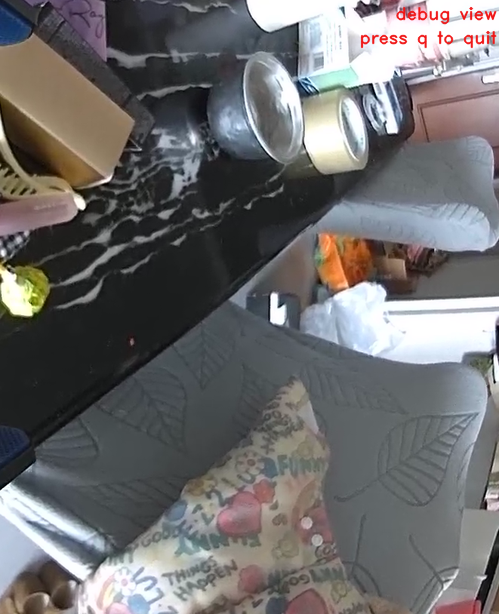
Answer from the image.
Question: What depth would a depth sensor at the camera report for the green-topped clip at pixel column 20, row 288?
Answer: Around 21.5 centimeters

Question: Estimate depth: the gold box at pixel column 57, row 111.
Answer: Around 21.5 centimeters

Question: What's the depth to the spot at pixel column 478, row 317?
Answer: Around 187.7 centimeters

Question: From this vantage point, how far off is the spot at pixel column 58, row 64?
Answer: Around 21.2 centimeters

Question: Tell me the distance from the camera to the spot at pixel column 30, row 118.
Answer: Around 20.3 centimeters

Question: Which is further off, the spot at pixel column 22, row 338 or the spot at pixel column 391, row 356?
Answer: The spot at pixel column 391, row 356

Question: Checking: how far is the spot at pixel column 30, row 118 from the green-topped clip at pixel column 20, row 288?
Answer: Around 8.9 centimeters

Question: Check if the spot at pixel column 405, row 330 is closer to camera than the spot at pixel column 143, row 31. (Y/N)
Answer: N

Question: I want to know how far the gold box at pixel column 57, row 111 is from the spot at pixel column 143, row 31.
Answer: Around 15.1 centimeters

